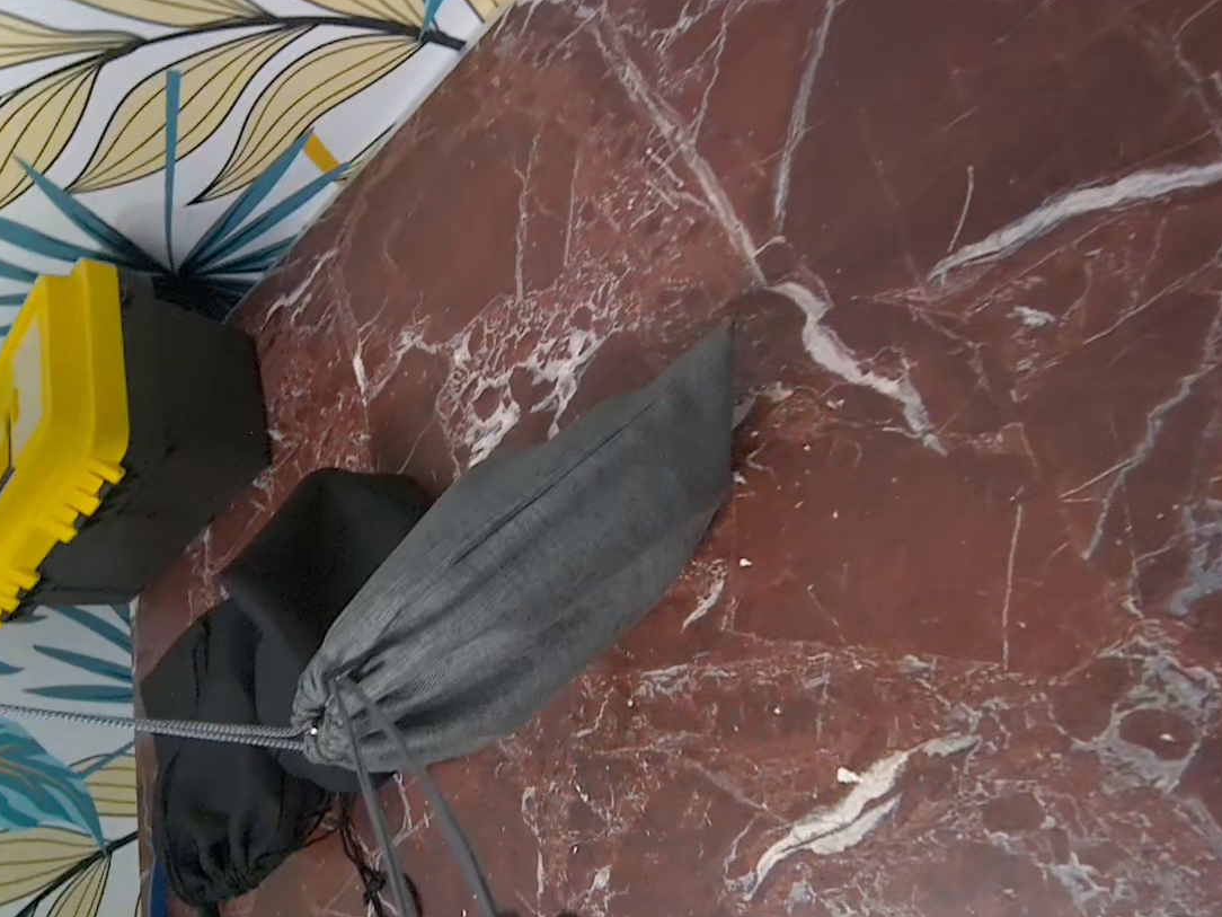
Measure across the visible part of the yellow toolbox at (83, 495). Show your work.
Physical size ≈ 33.6 cm
Opposite edges: (20, 612), (186, 306)
Apparent size = sqrt((186 - 20)^2 + (612 - 306)^2) = 348 px
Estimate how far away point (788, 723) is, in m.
0.357
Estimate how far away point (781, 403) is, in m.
0.374
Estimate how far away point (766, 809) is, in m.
0.360
